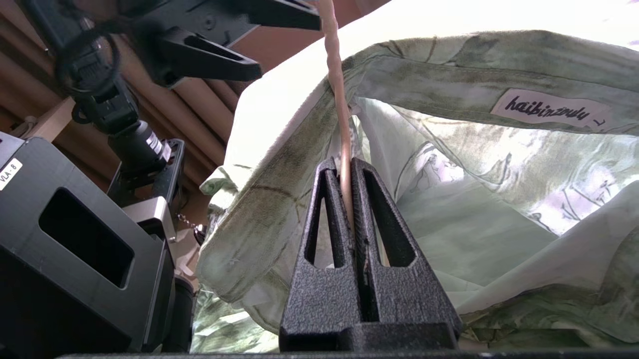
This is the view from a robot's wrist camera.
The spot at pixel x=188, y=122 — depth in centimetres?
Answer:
around 152.9 cm
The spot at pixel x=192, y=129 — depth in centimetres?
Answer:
around 155.3 cm
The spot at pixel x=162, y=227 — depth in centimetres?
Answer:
around 55.3 cm
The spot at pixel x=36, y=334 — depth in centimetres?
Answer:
around 33.5 cm
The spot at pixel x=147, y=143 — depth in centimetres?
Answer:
around 66.2 cm
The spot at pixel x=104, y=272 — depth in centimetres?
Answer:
around 43.8 cm
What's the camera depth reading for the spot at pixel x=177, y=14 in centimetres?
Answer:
around 21.3 cm
